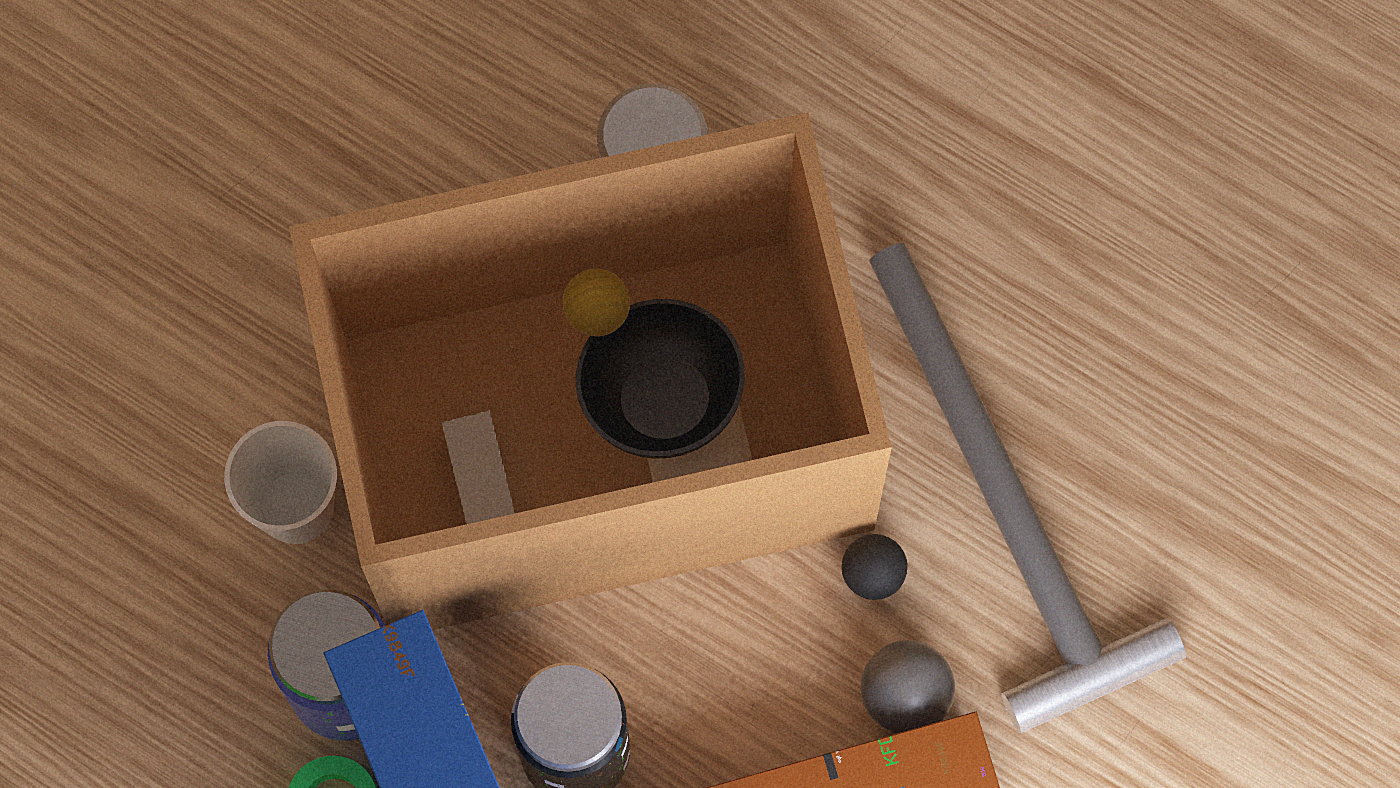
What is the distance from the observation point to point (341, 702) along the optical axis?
2163mm

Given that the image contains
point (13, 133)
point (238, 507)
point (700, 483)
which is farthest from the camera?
point (13, 133)

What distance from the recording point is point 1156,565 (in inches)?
90.77

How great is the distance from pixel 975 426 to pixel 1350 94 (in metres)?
0.328

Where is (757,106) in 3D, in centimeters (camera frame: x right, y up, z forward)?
(3.6, 18.0, 237.8)

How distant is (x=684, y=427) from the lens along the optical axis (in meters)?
2.251

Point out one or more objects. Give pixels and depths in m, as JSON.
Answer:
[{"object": "ball", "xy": [874, 566], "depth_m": 2.265}, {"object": "jar", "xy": [571, 728], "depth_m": 2.147}]

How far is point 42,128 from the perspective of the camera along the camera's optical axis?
93.49 inches

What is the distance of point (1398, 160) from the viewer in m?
2.368

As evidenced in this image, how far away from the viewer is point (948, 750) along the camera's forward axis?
2.211 metres

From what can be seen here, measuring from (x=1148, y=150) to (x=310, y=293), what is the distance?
566 millimetres

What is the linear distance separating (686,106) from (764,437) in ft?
0.708

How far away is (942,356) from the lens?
2.311m

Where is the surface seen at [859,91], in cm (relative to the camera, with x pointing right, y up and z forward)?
(10.0, 19.0, 238.0)

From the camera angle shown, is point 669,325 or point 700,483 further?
point 669,325

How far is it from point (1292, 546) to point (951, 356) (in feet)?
0.780

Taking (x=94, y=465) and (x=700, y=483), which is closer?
(x=700, y=483)

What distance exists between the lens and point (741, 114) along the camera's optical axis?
2.376 m
